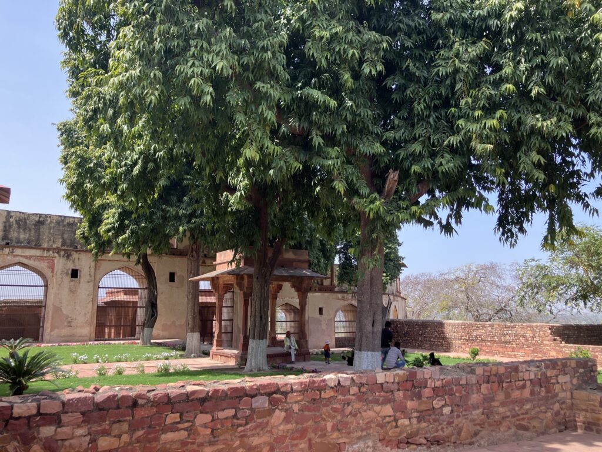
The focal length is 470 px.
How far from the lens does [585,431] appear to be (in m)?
7.96

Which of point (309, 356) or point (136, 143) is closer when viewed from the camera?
point (136, 143)

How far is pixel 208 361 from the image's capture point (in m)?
15.5

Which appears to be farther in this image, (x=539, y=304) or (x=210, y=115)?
(x=539, y=304)

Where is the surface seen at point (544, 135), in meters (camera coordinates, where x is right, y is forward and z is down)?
(4.46, 8.59, -1.65)

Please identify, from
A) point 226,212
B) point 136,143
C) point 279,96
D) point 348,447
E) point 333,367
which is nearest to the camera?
point 348,447

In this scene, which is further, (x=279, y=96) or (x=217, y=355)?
(x=217, y=355)

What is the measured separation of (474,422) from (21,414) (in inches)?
229

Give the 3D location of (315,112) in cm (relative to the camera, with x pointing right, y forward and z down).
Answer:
(26, 845, -205)

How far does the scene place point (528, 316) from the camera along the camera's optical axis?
30.3 metres

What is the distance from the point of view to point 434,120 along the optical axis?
8.90 m

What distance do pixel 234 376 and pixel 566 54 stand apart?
32.5 ft

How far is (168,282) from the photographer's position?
2462 cm

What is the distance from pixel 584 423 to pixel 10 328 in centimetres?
2247

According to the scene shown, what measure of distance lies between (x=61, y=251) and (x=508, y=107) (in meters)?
20.4

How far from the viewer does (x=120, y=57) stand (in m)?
7.88

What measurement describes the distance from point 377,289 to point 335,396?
4.72 meters

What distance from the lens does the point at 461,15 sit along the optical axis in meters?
8.84

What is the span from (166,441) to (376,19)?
8.36 metres

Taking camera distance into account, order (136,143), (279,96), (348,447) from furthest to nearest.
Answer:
1. (136,143)
2. (279,96)
3. (348,447)

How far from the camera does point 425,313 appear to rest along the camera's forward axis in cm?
4019

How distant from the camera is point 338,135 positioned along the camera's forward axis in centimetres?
853

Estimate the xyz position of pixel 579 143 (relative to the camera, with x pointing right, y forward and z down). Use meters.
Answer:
(5.83, 9.80, -1.73)
